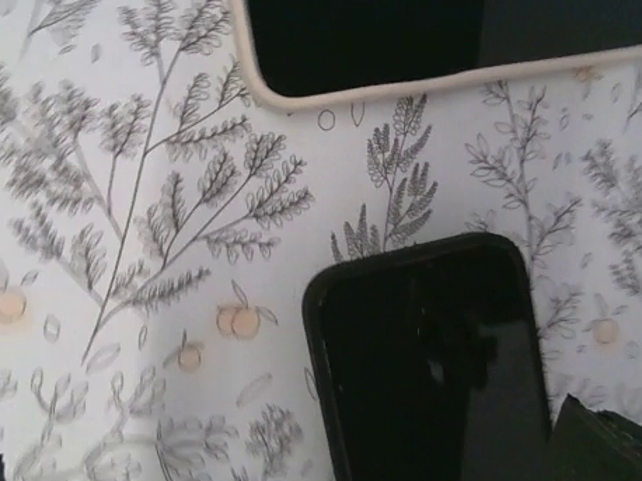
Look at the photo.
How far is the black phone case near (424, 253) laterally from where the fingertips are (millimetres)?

Right by 42 mm.

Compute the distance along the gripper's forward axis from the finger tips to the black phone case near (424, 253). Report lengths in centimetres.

Roughly 10.0 cm.

